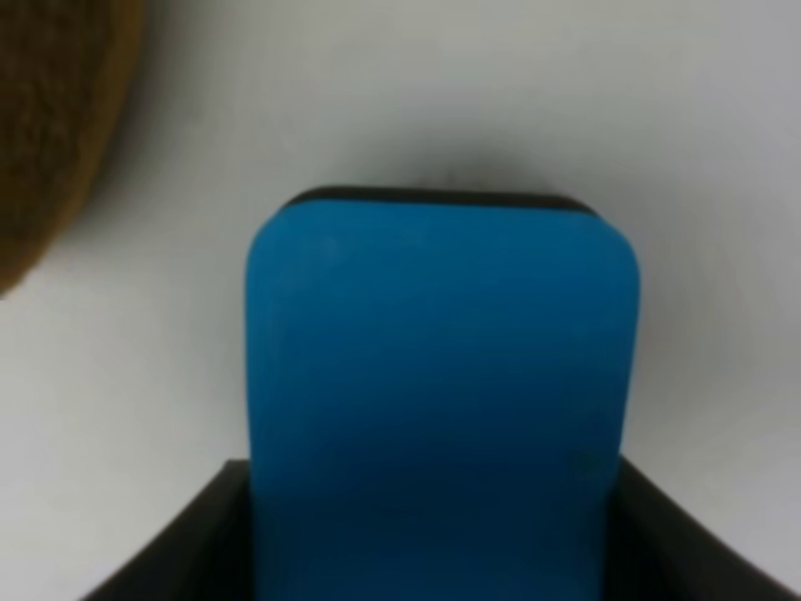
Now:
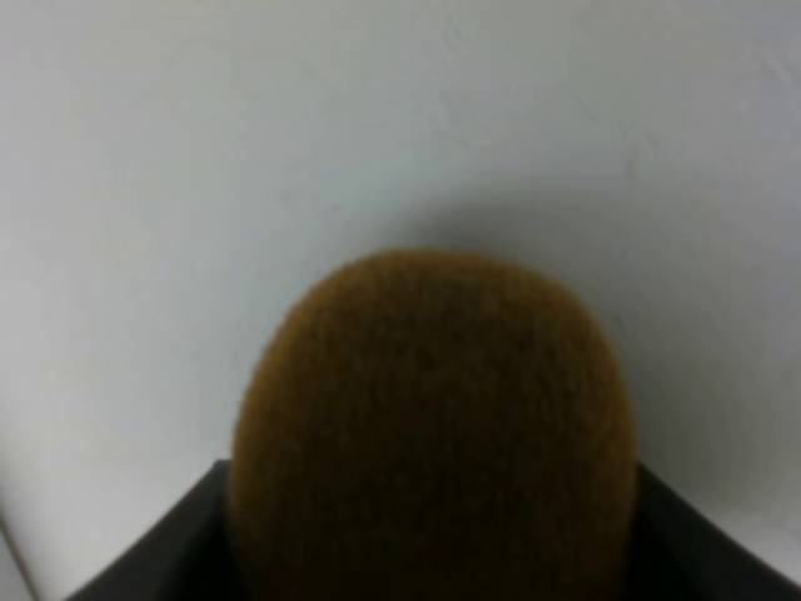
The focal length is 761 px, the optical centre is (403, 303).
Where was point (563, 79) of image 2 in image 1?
out of view
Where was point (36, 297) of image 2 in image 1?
out of view
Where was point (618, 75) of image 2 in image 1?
out of view
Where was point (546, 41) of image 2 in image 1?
out of view
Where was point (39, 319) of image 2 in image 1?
out of view
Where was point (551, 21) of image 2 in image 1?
out of view
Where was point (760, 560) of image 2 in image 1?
on the gripper
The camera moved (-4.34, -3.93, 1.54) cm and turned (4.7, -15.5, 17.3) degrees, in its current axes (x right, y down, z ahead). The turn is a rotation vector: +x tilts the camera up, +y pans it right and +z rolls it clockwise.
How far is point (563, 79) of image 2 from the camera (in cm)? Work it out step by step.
Same point in image 1: out of view, so can't triangulate
Depth ≈ 12.9 cm
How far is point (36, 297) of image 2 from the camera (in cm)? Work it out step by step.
Same point in image 1: out of view, so can't triangulate
Depth ≈ 15.4 cm
